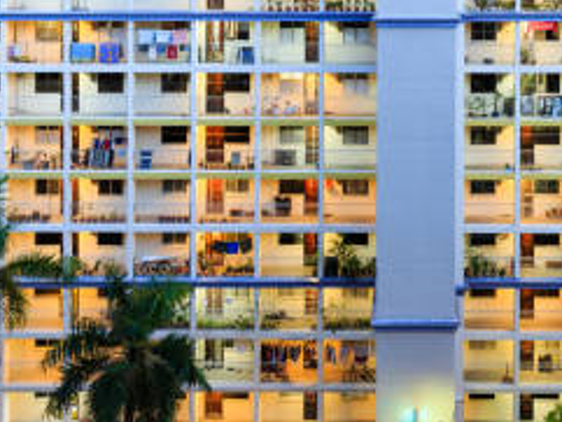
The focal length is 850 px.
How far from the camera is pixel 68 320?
37799 millimetres

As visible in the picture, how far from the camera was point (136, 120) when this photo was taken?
37.2m

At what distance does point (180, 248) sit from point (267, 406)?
805cm

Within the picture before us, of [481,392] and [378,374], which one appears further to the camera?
[481,392]

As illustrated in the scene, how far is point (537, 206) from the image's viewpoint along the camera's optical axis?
118 feet

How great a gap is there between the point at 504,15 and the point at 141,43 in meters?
15.5

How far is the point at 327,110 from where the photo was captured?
3679cm

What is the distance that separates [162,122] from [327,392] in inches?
535

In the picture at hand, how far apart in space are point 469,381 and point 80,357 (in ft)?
54.7

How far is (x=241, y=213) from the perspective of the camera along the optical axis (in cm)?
3754

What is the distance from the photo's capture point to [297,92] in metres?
37.1

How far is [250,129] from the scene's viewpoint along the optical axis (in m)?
37.8

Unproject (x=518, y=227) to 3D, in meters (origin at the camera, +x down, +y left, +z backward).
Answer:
(0.69, -9.88, -34.49)

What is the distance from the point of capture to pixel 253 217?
37.1 m

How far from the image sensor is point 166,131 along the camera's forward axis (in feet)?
126

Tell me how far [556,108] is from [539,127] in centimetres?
143

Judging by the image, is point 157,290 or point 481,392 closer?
point 157,290

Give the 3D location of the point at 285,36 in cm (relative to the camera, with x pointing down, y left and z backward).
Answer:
(-755, -26, -3699)

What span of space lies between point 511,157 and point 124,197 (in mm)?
16881

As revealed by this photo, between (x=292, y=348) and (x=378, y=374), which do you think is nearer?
(x=378, y=374)

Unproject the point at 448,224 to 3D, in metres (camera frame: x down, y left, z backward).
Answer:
(0.50, -5.97, -29.84)
